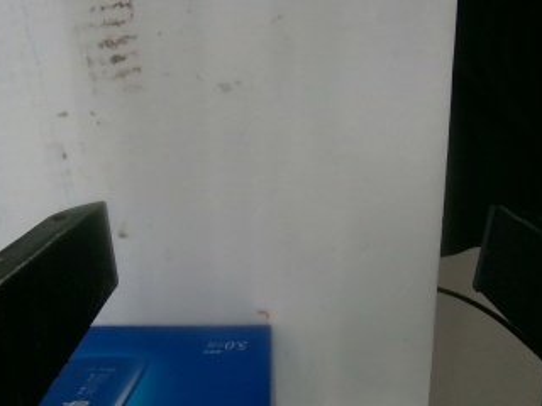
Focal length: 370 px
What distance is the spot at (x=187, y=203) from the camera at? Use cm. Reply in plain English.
Roughly 28.9 centimeters from the viewpoint.
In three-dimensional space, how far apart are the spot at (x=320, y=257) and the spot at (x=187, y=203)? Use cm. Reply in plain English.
The distance is about 11.6 centimeters.
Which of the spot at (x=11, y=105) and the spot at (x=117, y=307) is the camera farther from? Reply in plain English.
I'd go with the spot at (x=117, y=307).
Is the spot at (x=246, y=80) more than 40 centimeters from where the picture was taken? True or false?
False
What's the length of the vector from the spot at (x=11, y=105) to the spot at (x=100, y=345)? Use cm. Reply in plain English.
approx 20.1 centimeters
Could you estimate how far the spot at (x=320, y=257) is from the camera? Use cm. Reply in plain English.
Approximately 30.0 centimeters.
